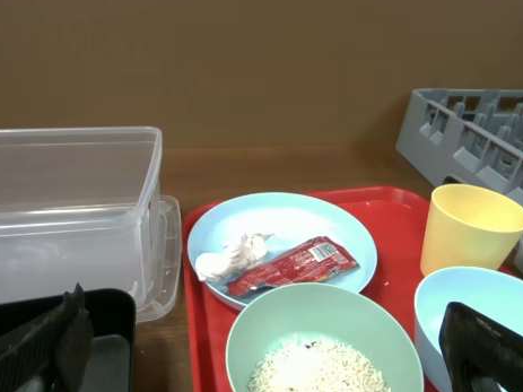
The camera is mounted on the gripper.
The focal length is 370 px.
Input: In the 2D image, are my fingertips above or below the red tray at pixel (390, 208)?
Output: Below.
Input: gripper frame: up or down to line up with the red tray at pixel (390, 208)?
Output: Down.
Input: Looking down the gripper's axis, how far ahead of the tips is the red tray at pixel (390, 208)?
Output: 335 millimeters.
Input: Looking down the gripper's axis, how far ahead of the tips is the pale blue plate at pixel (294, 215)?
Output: 304 millimeters.
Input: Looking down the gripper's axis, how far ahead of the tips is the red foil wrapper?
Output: 213 millimeters.
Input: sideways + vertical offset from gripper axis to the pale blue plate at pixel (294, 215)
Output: 33 millimeters right and 141 millimeters down.
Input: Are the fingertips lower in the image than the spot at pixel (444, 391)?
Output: No.
